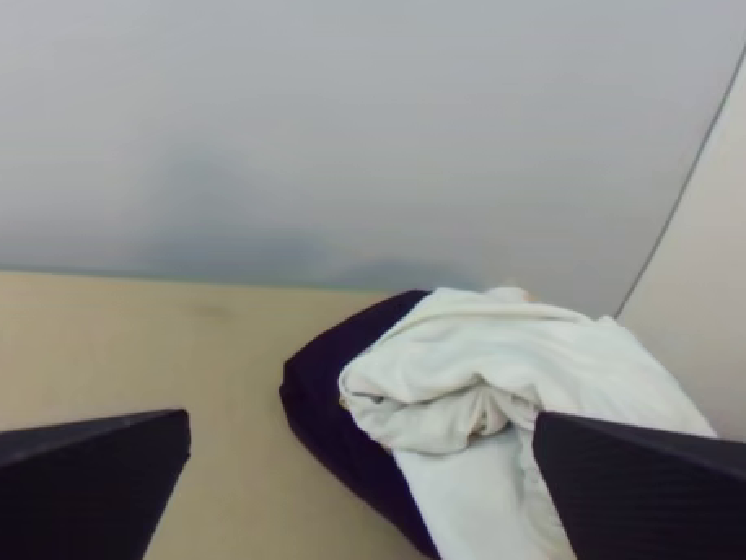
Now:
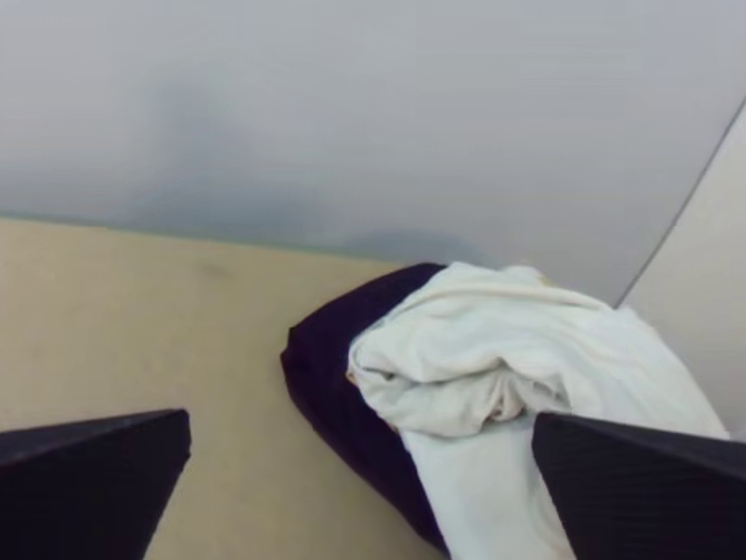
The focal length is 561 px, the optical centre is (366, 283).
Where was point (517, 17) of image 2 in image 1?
[486, 47]
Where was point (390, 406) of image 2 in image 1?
[380, 427]
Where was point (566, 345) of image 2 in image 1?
[543, 357]
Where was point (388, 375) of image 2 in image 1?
[377, 398]
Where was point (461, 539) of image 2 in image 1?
[453, 550]
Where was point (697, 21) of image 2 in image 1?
[665, 35]
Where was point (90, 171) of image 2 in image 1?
[89, 221]
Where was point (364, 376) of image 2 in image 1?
[354, 401]
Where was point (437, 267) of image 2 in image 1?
[423, 294]
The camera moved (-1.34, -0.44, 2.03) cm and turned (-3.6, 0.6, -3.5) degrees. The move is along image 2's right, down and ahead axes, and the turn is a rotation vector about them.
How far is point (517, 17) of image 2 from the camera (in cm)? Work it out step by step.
Same point in image 1: (486, 47)
Lens distortion: too large to triangulate
Depth ≈ 46.7 cm
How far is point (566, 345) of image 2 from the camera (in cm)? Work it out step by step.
Same point in image 1: (543, 357)
Lens distortion: too large to triangulate
Depth ≈ 29.6 cm
